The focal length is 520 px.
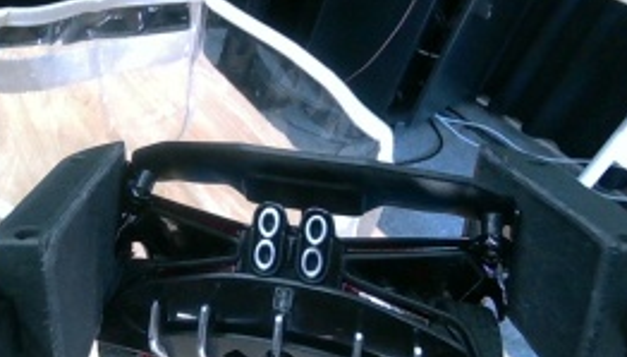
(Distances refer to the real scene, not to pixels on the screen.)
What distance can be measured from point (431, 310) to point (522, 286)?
1.7 cm

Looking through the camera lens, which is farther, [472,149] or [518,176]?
[472,149]

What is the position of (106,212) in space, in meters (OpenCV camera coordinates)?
(-0.035, 0.006, 0.085)

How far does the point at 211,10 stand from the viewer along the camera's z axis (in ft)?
1.34

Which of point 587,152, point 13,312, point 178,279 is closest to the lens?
point 13,312

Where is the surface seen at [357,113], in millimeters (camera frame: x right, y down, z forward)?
(25, -39, 317)

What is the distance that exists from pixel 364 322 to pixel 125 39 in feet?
1.18

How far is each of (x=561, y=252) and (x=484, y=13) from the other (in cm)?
156.4

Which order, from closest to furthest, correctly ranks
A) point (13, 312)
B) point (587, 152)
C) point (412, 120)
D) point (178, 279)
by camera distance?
point (13, 312), point (178, 279), point (412, 120), point (587, 152)

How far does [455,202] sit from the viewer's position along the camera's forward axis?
0.09 meters

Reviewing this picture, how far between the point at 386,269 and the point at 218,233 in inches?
1.17

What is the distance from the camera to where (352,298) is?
0.268 ft

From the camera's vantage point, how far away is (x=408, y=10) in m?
1.49

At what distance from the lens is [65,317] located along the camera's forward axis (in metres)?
0.07

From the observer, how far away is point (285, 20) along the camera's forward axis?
1.69 metres

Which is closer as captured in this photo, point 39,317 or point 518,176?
point 39,317

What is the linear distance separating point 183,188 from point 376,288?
1.494ft

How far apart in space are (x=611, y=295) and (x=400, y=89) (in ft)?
5.82

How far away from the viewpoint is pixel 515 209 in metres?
0.09

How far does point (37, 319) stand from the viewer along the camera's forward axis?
2.60 inches

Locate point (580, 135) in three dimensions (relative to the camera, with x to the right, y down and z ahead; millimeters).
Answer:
(952, -160, 2006)

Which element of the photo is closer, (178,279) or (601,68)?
(178,279)

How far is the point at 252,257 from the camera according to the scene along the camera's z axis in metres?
0.08
